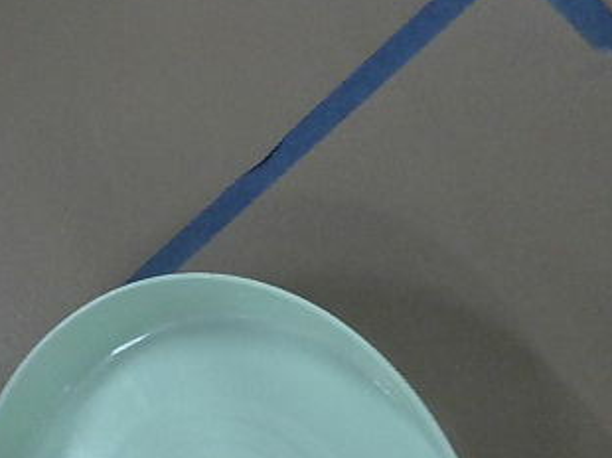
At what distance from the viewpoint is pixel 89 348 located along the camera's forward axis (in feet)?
0.953

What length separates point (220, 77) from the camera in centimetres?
29.9

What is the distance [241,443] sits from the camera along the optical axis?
27.1 cm

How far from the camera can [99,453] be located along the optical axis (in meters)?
0.294

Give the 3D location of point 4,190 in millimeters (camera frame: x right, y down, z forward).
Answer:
(-114, -15, 340)

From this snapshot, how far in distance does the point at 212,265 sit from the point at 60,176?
0.077 m

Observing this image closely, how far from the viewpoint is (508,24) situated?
0.255 meters

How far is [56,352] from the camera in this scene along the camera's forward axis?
0.289 m

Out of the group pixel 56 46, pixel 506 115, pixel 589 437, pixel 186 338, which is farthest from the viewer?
pixel 56 46

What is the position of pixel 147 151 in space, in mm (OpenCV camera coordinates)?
(-54, -27, 310)

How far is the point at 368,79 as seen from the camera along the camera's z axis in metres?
0.273

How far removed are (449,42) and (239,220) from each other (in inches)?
3.26

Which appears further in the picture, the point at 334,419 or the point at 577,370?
the point at 334,419

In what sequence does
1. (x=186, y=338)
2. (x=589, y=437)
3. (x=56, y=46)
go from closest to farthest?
(x=589, y=437)
(x=186, y=338)
(x=56, y=46)

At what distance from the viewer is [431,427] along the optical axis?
9.34 inches

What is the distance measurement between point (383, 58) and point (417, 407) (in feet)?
0.333

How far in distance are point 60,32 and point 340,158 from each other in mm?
132

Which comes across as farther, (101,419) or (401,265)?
(101,419)

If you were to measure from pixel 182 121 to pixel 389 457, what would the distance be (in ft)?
0.421

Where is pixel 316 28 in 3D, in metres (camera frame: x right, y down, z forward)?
(0.003, -0.062, 0.284)

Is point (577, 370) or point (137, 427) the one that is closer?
point (577, 370)

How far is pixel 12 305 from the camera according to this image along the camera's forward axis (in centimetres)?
32.9

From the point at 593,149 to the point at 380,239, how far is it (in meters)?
0.062
